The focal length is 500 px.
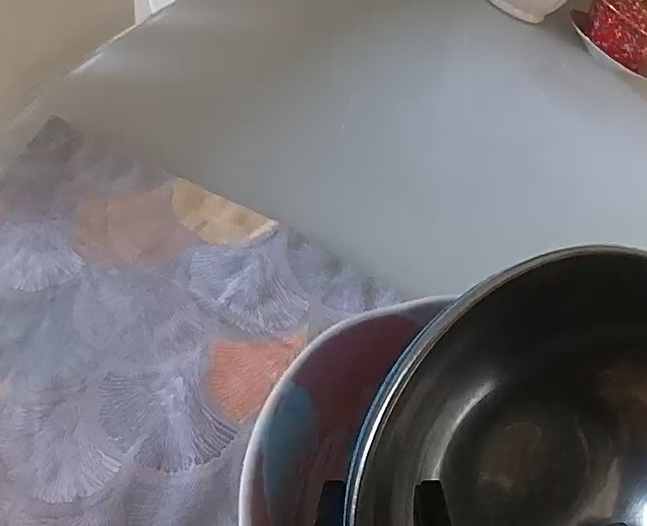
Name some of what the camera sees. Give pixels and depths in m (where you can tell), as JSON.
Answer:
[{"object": "frosted glass table", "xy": [385, 150]}, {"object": "saucer", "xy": [598, 46], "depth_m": 0.437}]

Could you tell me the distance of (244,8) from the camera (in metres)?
0.343

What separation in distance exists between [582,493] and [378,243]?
0.492 feet

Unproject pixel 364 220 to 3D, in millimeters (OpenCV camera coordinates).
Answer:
(20, -21, 247)

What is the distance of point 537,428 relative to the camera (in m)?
0.125

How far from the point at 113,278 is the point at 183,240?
35 mm

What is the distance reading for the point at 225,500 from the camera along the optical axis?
0.531 feet

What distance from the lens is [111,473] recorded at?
15.8cm

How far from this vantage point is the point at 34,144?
23.5 cm

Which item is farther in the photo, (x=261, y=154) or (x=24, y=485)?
(x=261, y=154)

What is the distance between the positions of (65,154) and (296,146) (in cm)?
12.4

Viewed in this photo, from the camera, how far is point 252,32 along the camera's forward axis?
0.325 metres

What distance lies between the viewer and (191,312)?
0.200 meters

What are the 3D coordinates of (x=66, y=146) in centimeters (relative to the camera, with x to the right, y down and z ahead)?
(-13.6, -6.7, 23.7)

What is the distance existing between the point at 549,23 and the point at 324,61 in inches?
12.61

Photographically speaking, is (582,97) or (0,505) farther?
(582,97)

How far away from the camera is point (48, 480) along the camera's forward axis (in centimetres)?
15.1

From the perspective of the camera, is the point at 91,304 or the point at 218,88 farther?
the point at 218,88
